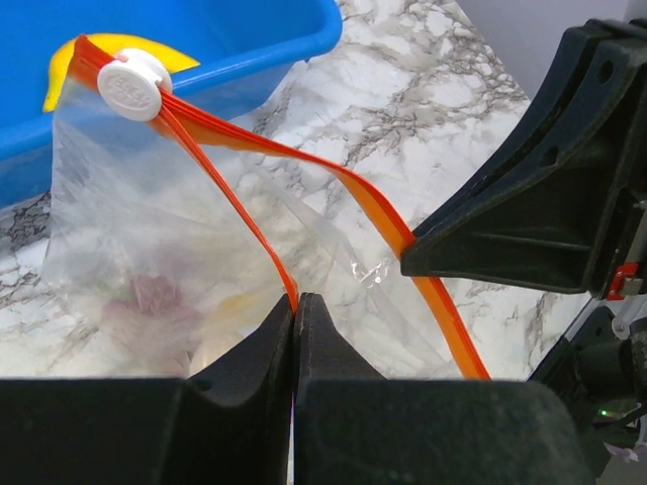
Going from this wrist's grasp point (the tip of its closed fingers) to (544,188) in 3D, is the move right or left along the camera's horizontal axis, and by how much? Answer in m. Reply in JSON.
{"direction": "right", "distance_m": 0.098}

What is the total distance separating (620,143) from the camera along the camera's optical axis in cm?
15.6

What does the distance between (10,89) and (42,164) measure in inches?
4.69

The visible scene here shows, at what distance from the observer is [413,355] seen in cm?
43.5

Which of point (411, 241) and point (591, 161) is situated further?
point (411, 241)

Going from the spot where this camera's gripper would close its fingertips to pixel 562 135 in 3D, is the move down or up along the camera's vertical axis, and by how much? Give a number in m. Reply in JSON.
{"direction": "up", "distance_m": 0.060}

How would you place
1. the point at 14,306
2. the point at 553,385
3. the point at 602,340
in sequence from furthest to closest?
1. the point at 602,340
2. the point at 553,385
3. the point at 14,306

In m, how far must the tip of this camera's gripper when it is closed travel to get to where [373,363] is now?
0.291

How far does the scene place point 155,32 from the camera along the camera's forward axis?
0.444 m

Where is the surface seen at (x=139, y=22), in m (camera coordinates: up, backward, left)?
(0.222, -0.441, 0.187)

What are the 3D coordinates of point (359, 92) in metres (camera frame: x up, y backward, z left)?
(0.181, -0.532, -0.043)

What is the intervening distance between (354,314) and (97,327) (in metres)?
0.223

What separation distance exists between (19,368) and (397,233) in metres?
0.287

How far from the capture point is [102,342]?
0.334 m

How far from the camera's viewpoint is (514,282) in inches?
7.89

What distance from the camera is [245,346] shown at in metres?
0.096

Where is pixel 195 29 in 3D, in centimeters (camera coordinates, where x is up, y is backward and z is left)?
(22.6, -46.4, 13.6)

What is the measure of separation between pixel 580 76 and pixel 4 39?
44.8 cm

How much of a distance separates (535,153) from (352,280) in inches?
10.66

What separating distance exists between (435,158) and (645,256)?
1.277ft

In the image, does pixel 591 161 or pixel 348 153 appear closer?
pixel 591 161

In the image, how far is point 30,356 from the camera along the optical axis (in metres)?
0.313

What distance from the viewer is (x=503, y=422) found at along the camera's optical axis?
0.032 metres

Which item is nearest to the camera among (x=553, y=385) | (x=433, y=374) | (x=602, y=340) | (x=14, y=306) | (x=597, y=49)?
(x=597, y=49)

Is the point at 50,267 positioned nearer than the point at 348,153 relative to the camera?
Yes

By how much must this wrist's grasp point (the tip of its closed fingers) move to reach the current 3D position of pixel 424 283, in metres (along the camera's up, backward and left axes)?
(0.000, -0.071, -0.059)

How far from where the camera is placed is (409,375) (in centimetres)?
42.8
